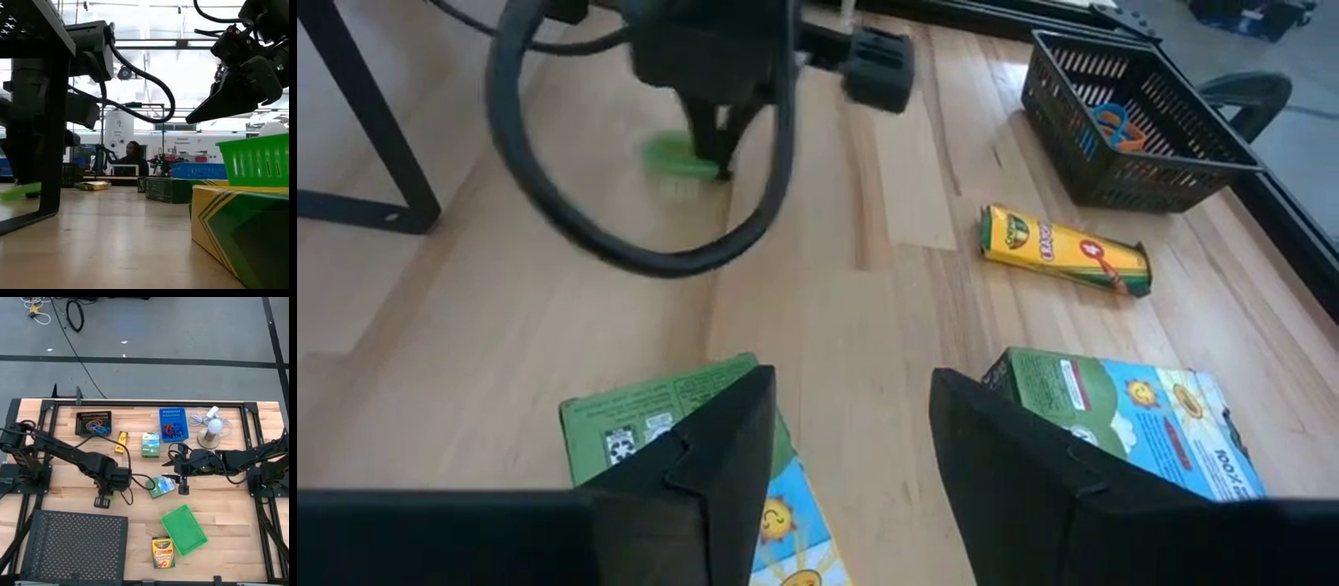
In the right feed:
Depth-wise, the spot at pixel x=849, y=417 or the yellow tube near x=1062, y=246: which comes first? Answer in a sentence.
The nearer to the camera, of the spot at pixel x=849, y=417 and the yellow tube near x=1062, y=246, is the spot at pixel x=849, y=417.
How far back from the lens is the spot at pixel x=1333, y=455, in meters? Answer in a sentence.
The range from the camera to the spot at pixel x=1333, y=455 is 0.266 m.
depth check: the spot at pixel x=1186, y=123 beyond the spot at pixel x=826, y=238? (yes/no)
yes
